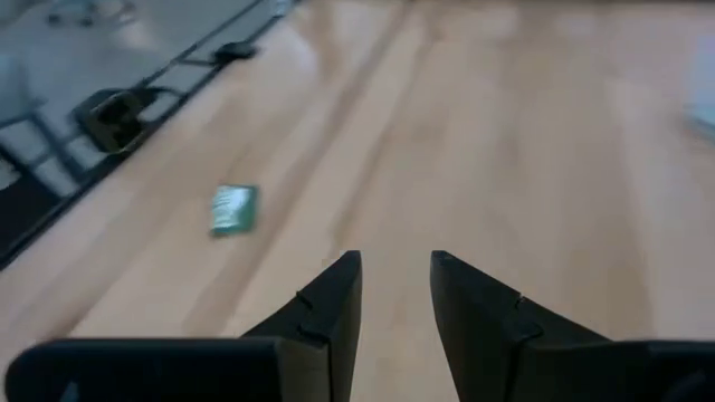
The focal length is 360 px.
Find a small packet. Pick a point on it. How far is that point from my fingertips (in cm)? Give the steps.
Where the fingertips would meet: pixel (392, 266), depth ~ 10.9 cm
Small packet: pixel (235, 207), depth ~ 27.5 cm
Forward = object depth - fingertip depth = 27.5 - 10.9 = 16.6 cm
Right of the fingertips ~ -10.3 cm
Down from the fingertips ~ -1.7 cm
Distance = sqrt(forward**2 + right**2 + down**2) = sqrt(16.6**2 + (-10.3)**2 + (-1.7)**2) = 19.6 cm
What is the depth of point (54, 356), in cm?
3.6
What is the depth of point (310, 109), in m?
0.37
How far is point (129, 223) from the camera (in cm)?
28.0
